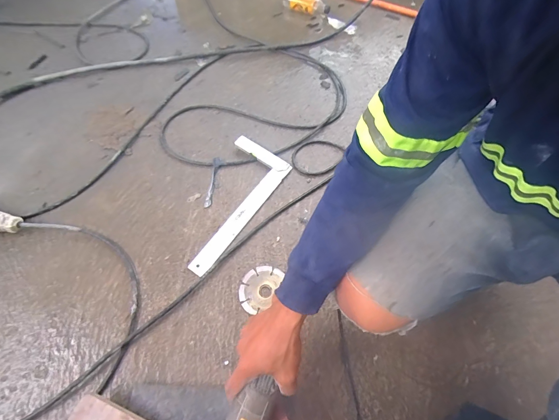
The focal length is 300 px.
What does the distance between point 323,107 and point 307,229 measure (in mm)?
613

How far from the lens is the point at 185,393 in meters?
0.529

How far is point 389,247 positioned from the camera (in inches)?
15.29

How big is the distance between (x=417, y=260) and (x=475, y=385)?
1.237 feet

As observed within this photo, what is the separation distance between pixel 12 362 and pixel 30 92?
2.519 ft

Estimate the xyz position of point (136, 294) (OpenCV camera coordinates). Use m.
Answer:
(-0.294, 0.173, 0.627)

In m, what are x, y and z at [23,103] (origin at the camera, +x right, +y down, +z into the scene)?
(-0.746, -0.310, 0.892)

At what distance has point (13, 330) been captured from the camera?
0.592 metres

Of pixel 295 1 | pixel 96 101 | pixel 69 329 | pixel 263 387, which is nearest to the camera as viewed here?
pixel 263 387

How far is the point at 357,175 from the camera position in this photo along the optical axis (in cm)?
36.7

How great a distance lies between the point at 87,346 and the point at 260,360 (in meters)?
0.376

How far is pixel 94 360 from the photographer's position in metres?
0.571

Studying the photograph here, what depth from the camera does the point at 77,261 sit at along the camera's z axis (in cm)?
66.7

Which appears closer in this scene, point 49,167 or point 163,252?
point 163,252

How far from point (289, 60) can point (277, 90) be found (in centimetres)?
15.4

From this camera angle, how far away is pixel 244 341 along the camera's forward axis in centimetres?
44.6

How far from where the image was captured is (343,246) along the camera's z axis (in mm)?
387

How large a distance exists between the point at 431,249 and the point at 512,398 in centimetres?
41.7

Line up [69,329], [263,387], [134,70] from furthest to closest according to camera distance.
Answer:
[134,70], [69,329], [263,387]

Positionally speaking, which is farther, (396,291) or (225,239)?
(225,239)

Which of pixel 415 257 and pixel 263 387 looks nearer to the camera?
pixel 415 257

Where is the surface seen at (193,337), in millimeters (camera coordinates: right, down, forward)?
(-166, 248, 592)

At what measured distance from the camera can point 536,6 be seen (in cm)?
19.0
